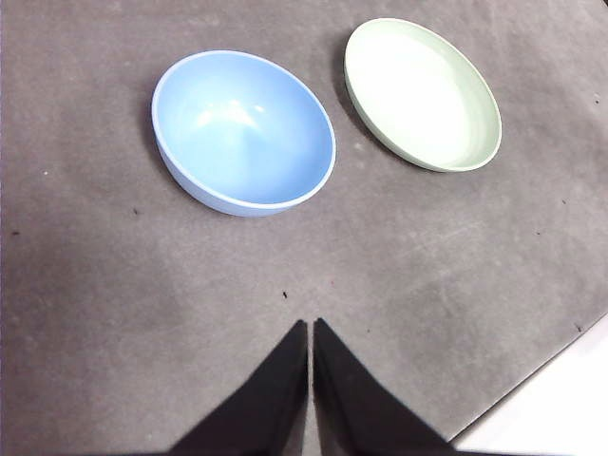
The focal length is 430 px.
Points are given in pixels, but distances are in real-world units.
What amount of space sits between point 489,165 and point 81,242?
1.407 ft

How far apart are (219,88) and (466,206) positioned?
0.911 feet

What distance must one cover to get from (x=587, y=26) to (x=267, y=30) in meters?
0.687

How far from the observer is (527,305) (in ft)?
1.421

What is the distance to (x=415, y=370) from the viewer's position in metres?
0.351

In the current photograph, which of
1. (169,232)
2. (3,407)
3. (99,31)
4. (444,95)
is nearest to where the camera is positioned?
(3,407)

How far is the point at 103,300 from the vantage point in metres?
0.277

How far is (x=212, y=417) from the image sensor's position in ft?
0.249

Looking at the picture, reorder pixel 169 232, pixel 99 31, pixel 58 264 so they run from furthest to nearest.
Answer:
pixel 99 31 > pixel 169 232 > pixel 58 264

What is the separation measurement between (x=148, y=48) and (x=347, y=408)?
38.0 cm

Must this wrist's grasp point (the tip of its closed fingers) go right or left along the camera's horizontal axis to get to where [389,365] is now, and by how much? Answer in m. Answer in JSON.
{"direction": "right", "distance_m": 0.061}

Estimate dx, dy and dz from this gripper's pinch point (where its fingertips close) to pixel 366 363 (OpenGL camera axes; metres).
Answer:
(0.042, -0.075, -0.212)

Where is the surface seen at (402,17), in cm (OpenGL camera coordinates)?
(11.7, 27.1, -55.7)

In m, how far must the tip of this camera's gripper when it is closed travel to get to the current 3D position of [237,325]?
0.195

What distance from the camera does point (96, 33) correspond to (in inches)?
14.10

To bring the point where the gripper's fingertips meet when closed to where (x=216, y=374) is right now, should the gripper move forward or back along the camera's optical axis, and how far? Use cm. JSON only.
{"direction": "forward", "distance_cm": 16.4}

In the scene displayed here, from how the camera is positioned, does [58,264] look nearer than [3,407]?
No

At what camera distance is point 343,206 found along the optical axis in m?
0.391

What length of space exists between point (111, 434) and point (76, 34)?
0.993 feet

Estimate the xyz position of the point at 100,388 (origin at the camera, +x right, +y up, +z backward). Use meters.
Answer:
(-0.125, -0.095, -0.258)

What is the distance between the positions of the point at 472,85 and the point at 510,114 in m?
0.086

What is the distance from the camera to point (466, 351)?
0.379 m

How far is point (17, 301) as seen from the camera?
0.848ft

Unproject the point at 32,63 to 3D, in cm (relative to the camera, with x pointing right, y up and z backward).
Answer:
(-20.9, 12.4, -32.4)

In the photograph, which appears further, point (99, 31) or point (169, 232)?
point (99, 31)

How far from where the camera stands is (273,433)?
72mm

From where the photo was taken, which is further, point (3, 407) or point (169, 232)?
point (169, 232)
